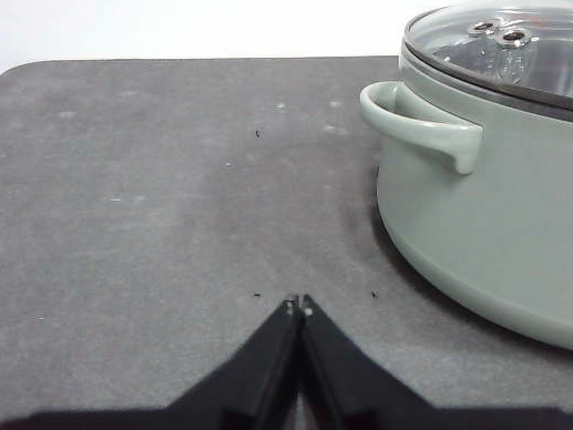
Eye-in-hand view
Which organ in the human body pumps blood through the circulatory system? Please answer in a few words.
The heart
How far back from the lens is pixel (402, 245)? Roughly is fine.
0.31 meters.
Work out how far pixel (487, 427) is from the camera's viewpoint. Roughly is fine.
0.05 meters.
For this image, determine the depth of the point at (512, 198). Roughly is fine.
0.22 meters.
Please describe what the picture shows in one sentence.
The picture shows part of a cooking pot with a transparent lid resting on a flat, speckled surface, with a gripper visible at the bottom edge.
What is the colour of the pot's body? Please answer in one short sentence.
The body of the pot is pale greyish green.
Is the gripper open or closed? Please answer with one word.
Closed
